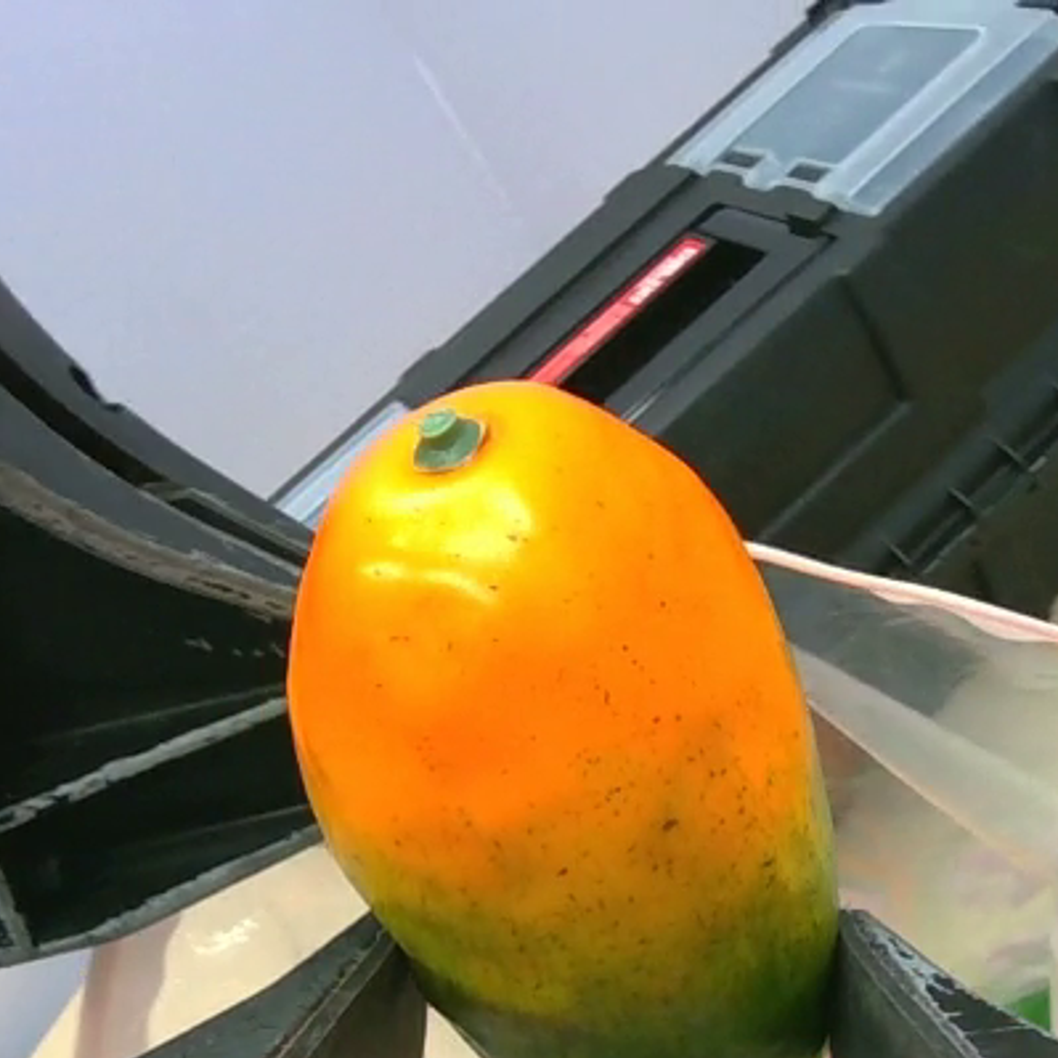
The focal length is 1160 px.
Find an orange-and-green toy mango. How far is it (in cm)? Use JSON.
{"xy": [560, 770], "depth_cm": 10.2}
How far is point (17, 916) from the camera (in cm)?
15.0
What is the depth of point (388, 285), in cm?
81.8
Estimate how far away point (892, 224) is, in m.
0.38
